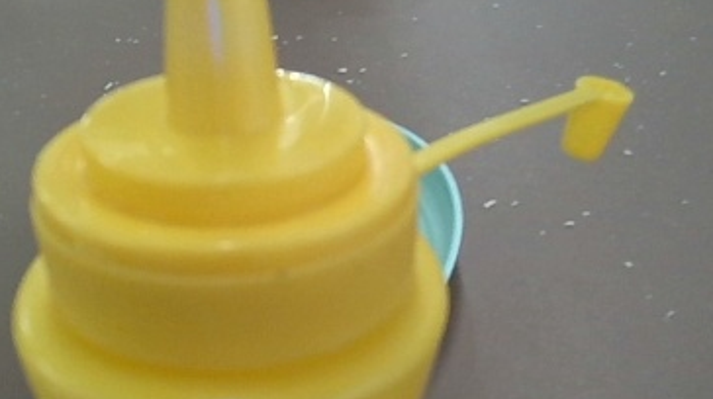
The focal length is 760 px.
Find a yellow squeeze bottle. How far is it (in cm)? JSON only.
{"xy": [230, 306], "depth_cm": 6.1}
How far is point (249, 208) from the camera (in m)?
0.061
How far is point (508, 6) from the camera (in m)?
0.475
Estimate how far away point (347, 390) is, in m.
0.066
